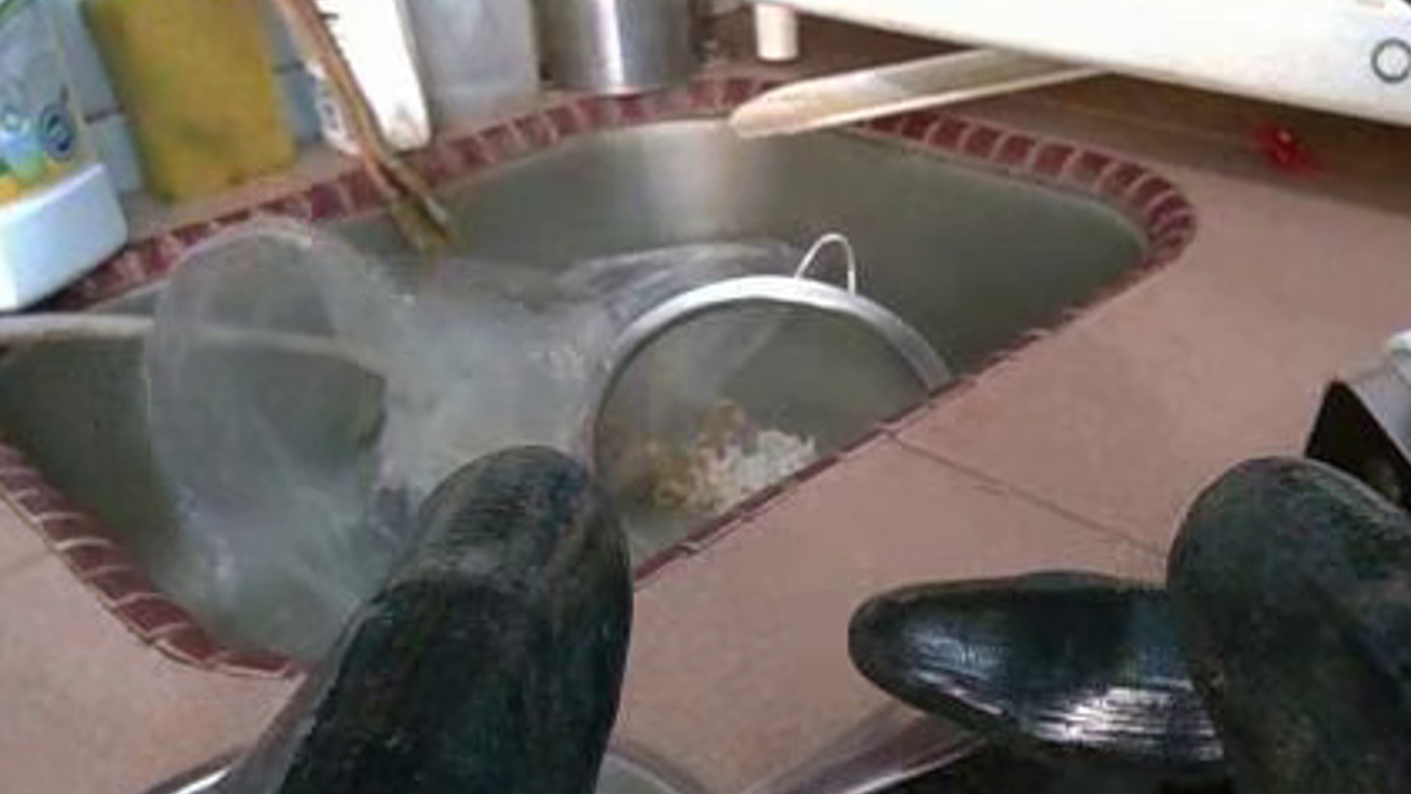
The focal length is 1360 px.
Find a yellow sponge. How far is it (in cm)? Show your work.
Position in the image: (179, 38)
Endpoints: (119, 101), (269, 63)
Apparent size = sqrt((269 - 119)^2 + (101 - 63)^2) = 155 px
Actual size: about 6.4 cm
Distance from the camera = focal length * actual size / apparent size = 1360 * 6.4 / 155 = 56.2 cm
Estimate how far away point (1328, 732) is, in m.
0.079
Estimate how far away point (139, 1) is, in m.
0.562
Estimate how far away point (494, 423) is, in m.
0.597
